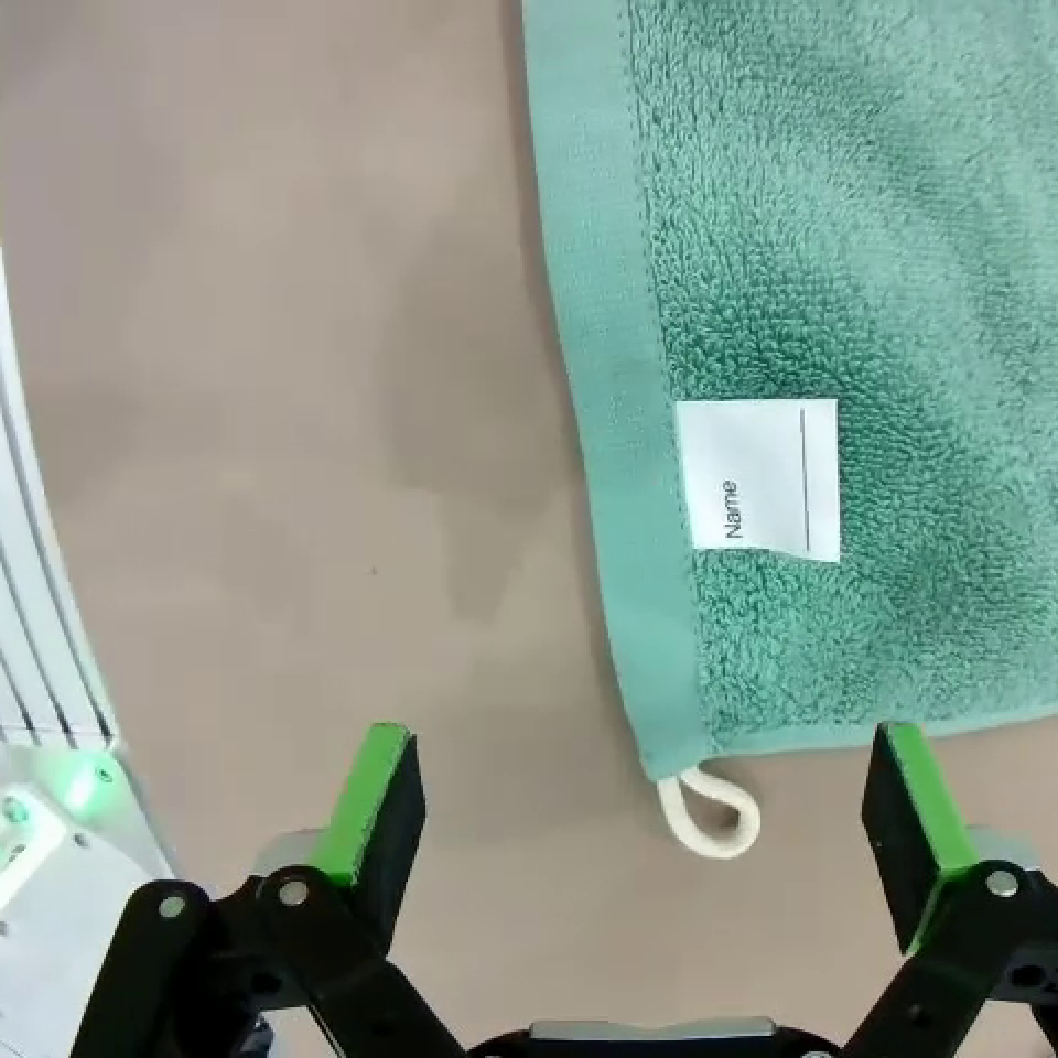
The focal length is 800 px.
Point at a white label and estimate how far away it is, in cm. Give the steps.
Location: (757, 457)
Edges: (684, 480), (838, 480)
Size in the image = 838 - 684 = 154 px
True size ≈ 3.1 cm
Depth = focal length · true size / size in the image = 800 · 3.1 / 154 = 16.1 cm
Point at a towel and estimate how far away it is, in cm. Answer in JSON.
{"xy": [992, 241], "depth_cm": 13.8}
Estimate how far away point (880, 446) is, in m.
0.152
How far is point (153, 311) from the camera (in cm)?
14.3
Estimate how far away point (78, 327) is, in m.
0.143
